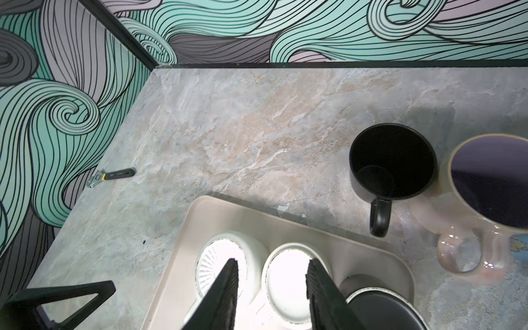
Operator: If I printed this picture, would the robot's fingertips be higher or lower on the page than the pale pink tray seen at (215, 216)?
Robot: In the picture, the robot's fingertips appear lower than the pale pink tray seen at (215, 216).
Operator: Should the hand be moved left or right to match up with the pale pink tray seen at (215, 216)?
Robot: My answer: left.
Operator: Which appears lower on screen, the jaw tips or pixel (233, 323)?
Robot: Pixel (233, 323) is lower in the photo.
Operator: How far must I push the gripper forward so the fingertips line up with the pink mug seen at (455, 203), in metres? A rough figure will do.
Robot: The pink mug seen at (455, 203) is 0.08 metres ahead.
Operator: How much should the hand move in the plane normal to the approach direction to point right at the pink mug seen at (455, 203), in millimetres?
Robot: In the gripper frame, pointing the fingers straight at the pink mug seen at (455, 203) calls for a shift of 178 millimetres to the right and 26 millimetres down.
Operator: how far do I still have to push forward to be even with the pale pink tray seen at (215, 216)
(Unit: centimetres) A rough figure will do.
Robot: 22 centimetres more.
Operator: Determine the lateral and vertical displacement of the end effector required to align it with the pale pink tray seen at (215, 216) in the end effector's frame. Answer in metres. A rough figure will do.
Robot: To line the gripper up with the pale pink tray seen at (215, 216) in its own frame, it should move 0.10 metres to the left and 0.16 metres down.
